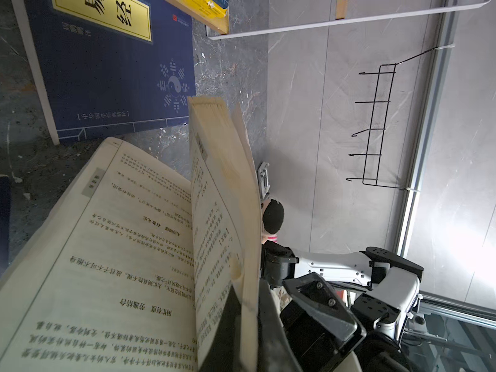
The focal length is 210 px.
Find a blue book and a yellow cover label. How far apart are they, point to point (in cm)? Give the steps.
Blue book: at (111, 52), depth ≈ 18.8 cm
Yellow cover label: at (123, 16), depth ≈ 19.4 cm
Gap across the image ≈ 3.6 cm
Depth gap = 19.4 - 18.8 = 0.6 cm
Straight-line distance = sqrt(gap across the image^2 + depth gap^2) = sqrt(3.6^2 + 0.6^2) = 3.6 cm
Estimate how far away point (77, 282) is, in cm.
12.4
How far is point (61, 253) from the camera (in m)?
0.13
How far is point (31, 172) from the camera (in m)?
0.15
